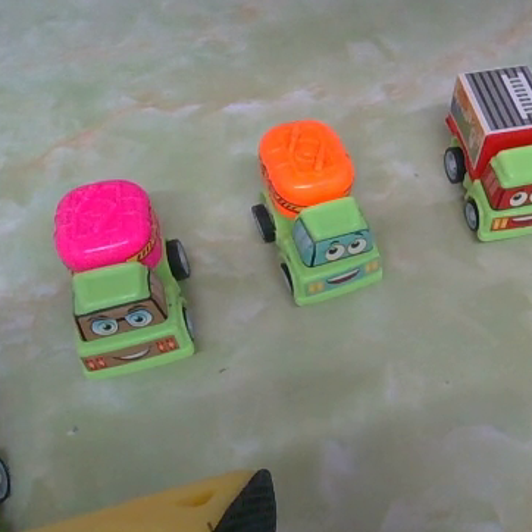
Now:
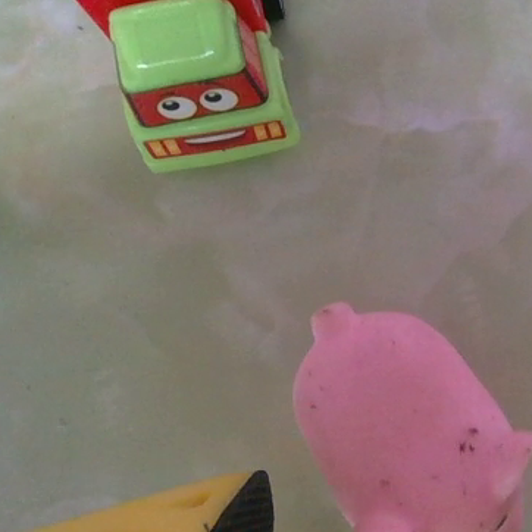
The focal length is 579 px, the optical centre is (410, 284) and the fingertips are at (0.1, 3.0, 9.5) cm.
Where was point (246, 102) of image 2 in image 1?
out of view
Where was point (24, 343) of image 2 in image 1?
[414, 338]
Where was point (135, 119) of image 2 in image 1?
[490, 207]
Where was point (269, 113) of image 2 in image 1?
out of view
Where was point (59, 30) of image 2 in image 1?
[405, 176]
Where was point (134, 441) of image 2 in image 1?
[493, 392]
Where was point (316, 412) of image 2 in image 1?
out of view
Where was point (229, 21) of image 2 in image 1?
out of view
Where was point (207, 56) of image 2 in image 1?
out of view
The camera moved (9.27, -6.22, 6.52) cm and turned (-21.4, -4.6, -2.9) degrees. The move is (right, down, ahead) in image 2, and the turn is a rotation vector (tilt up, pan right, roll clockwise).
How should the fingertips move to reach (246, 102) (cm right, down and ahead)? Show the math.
In image 1: out of view, so can't triangulate
Estimated depth ≈ 10.1 cm
Right of the camera = (x - centre x) × depth / focal length = (246 - 410) × 10.1 / 579 = -2.9 cm
Down from the camera = (y - centre y) × depth / focal length = (102 - 284) × 10.1 / 579 = -3.2 cm
Offset = (right, down, depth) - fingertips = (-2.9, -3.2, 10.1) - (0.1, 3.0, 9.5) = (-3.0, -6.2, 0.6) cm
Between the fingers? no
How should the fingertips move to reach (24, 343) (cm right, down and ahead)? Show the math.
In image 1: (414, 338)
Lens distortion: small
Without the rotation = (414, 338) rotated by (21.4, 4.6, 2.9) degrees = (465, 118)
Shift in x = 465 - 24 = 441 px
Pixels from centre = 465 - 410 = 55 px
Depth = (focal length × move right - pixels from centre × move ahead) / shift = (579 × 9.27 - 55 × 6.52) / 441 = (5367.33 - 358.6) / 441 = 5008.73 / 441 = 11.4 cm
Right of the camera = (x - centre x) × depth / focal length = (24 - 410) × 11.4 / 579 = -7.6 cm
Down from the camera = (y - centre y) × depth / focal length = (343 - 284) × 11.4 / 579 = 1.2 cm
Offset = (right, down, depth) - fingertips = (-7.6, 1.2, 11.4) - (0.1, 3.0, 9.5) = (-7.7, -1.8, 1.9) cm
Between the fingers? no
